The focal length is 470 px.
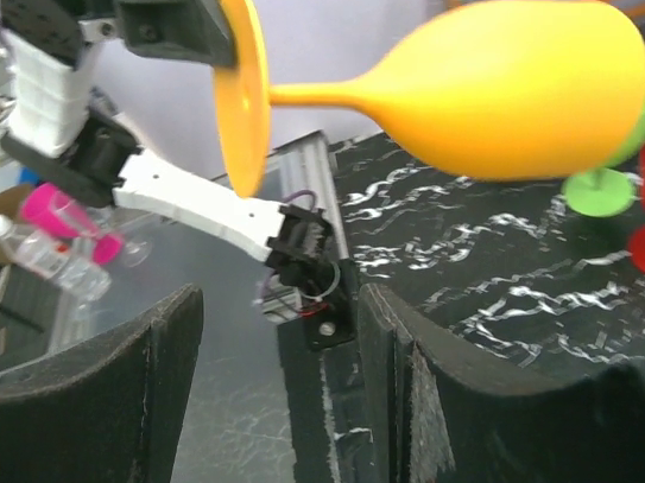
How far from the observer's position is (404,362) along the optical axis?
9.7 centimetres

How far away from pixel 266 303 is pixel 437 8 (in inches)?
19.85

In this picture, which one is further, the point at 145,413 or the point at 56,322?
the point at 56,322

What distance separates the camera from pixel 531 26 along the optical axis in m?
0.181

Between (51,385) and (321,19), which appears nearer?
(51,385)

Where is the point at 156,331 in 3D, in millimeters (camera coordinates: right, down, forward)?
(-37, 20, 102)

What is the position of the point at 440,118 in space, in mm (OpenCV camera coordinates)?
(46, -48, 184)

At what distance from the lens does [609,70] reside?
0.188 m

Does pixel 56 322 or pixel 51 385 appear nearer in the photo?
pixel 51 385

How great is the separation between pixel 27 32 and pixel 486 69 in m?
0.322

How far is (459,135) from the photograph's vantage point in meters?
0.188

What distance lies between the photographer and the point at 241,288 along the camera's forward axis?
73.6 centimetres

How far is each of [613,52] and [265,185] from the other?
69.0 centimetres

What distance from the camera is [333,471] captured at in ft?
1.756

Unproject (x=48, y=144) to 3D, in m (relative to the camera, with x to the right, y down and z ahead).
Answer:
(-0.280, -0.099, 0.463)

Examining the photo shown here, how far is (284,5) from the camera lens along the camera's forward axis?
2.162ft

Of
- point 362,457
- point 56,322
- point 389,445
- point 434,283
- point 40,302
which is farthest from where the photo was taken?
point 40,302

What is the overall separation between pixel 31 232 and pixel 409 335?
800 millimetres

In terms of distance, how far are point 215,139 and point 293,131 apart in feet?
0.467

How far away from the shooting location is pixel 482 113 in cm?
18.1

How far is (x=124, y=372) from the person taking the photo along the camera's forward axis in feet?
0.273

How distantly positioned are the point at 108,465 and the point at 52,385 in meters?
0.019

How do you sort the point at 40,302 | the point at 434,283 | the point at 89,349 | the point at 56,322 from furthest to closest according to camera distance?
the point at 40,302 > the point at 56,322 > the point at 434,283 > the point at 89,349
